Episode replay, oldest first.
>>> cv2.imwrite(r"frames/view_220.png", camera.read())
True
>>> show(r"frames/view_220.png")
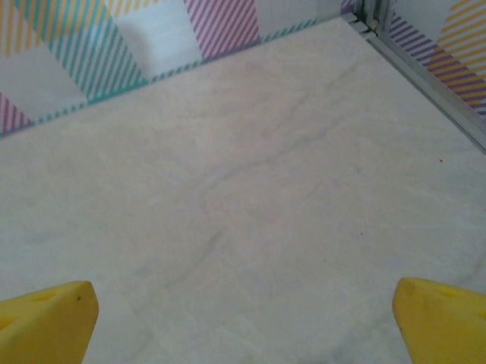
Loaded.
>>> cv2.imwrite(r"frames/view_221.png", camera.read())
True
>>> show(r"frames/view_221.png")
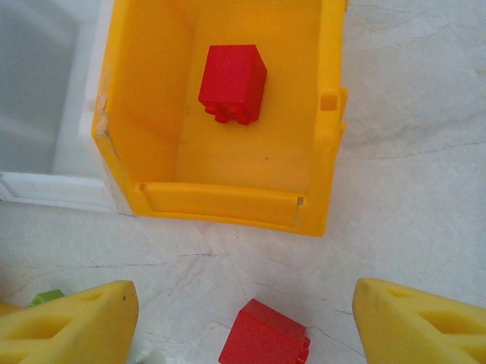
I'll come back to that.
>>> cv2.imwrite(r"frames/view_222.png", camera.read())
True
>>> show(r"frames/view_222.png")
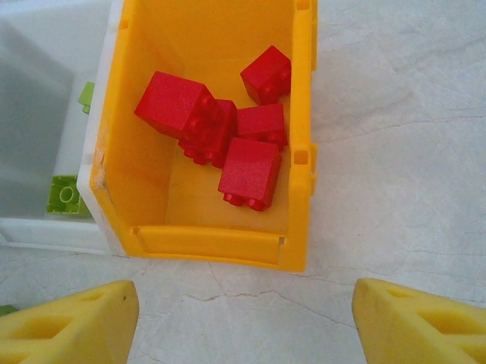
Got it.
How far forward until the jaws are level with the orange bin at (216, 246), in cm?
~8 cm
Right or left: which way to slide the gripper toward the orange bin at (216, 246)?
left
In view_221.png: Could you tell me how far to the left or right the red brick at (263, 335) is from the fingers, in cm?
right: 1 cm
